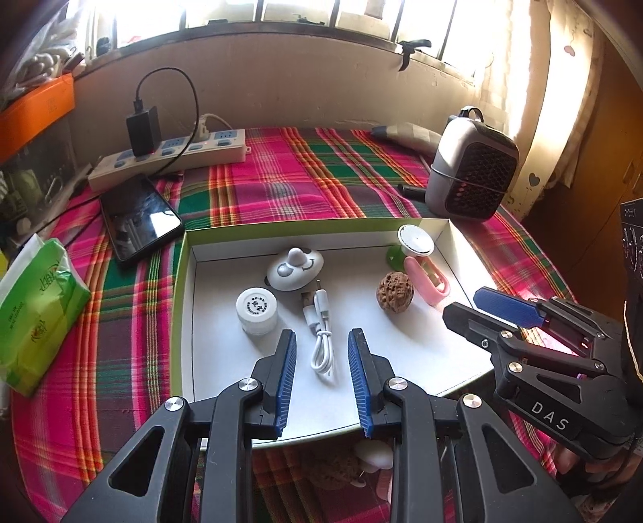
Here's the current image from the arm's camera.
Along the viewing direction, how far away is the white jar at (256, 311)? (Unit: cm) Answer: Approximately 15.0 centimeters
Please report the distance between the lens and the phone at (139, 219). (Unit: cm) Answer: Approximately 20.0 centimeters
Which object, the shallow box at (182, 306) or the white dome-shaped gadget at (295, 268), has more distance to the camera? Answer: The white dome-shaped gadget
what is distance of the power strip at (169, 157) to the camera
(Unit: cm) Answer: Approximately 25.9 centimeters
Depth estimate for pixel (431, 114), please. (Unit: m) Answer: Approximately 0.482 meters
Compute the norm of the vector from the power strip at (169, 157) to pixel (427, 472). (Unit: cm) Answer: Approximately 37.5 centimeters
